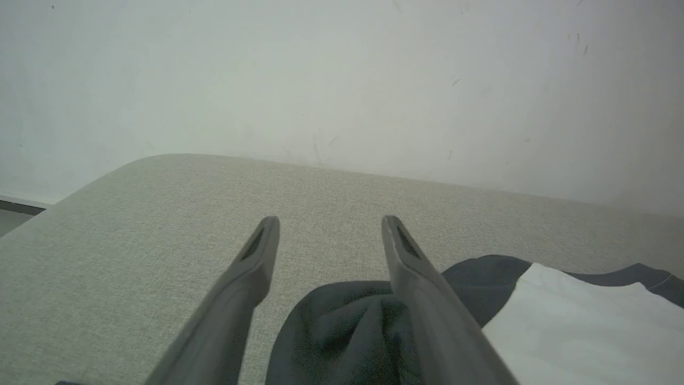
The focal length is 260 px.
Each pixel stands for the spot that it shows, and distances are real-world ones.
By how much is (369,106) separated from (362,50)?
0.306 ft

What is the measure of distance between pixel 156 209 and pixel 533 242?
39.7cm

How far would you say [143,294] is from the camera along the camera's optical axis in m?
0.194

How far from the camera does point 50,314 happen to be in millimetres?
177

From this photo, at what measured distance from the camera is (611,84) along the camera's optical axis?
402 millimetres

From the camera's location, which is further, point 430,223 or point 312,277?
point 430,223

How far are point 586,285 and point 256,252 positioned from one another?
269 millimetres

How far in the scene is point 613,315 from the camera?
0.619 ft

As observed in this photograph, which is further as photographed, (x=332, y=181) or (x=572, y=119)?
(x=572, y=119)

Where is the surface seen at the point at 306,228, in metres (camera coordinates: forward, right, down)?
(0.263, -0.036, 0.036)

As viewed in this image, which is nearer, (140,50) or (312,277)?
(312,277)

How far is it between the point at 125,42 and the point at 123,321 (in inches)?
21.45

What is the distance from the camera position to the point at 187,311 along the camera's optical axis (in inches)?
7.24

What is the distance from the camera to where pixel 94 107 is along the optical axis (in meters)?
0.565

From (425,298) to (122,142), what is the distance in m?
0.774

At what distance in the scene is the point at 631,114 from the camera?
16.57 inches

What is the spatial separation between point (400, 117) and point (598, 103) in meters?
0.324

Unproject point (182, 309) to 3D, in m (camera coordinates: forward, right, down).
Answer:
(0.185, -0.112, 0.083)

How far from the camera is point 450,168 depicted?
20.70 inches

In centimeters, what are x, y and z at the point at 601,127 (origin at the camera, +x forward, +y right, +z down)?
(44.1, 44.9, -11.2)

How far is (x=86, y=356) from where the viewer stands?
15.7 cm

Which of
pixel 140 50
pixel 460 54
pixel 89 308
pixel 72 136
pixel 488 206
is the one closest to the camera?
pixel 89 308

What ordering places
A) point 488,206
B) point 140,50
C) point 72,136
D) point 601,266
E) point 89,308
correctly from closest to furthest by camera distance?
1. point 89,308
2. point 601,266
3. point 488,206
4. point 140,50
5. point 72,136
